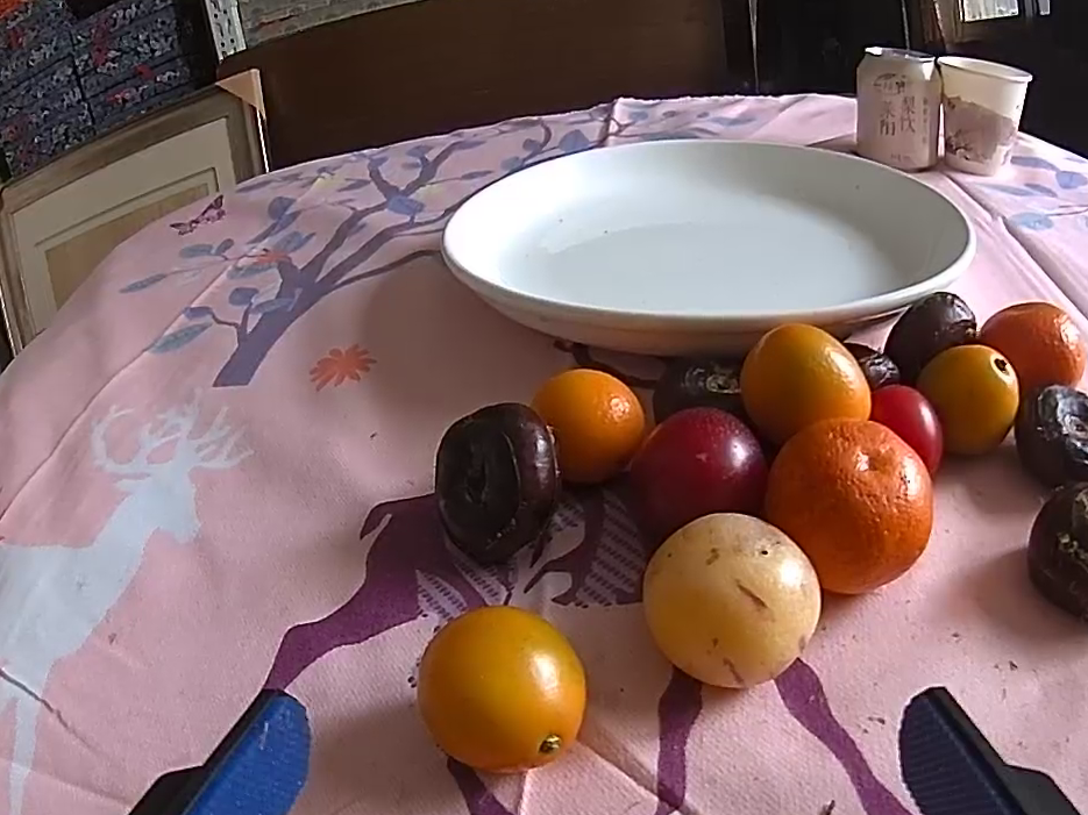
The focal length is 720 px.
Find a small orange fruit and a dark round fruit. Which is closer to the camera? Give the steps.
Small orange fruit: pixel (854, 495), depth ~ 16.6 cm
Dark round fruit: pixel (498, 474), depth ~ 19.9 cm
Compare the depths: 16.6 < 19.9
Closer to the camera: small orange fruit
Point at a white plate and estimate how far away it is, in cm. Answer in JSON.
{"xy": [667, 249], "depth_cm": 35.2}
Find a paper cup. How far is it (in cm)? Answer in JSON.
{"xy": [983, 97], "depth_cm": 40.0}
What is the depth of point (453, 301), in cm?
33.8
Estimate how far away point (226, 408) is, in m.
0.292
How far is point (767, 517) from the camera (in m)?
0.183
